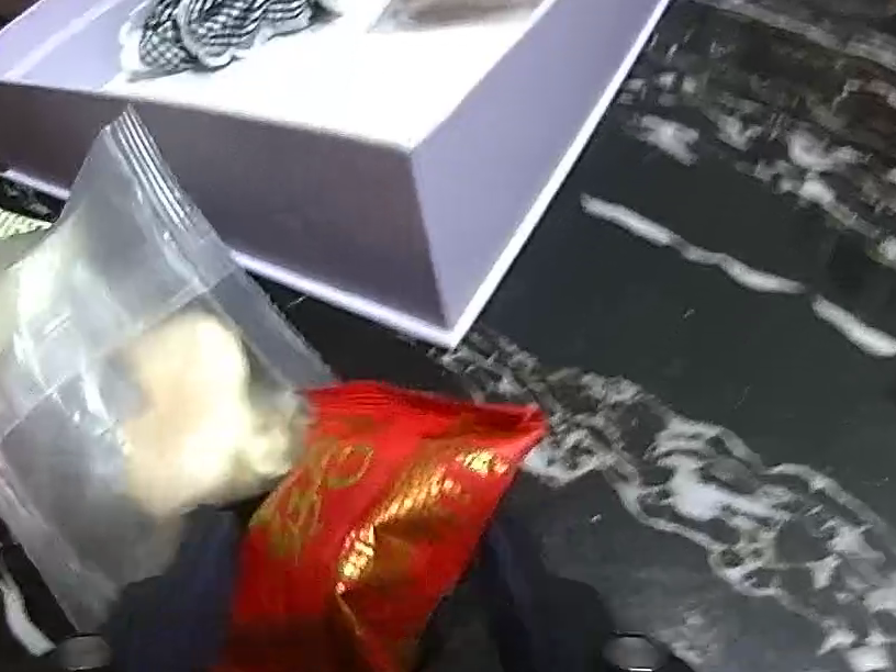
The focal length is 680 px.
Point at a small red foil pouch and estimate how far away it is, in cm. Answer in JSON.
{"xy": [374, 528], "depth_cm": 10.4}
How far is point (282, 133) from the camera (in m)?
0.131
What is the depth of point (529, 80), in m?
0.144
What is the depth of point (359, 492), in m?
0.107
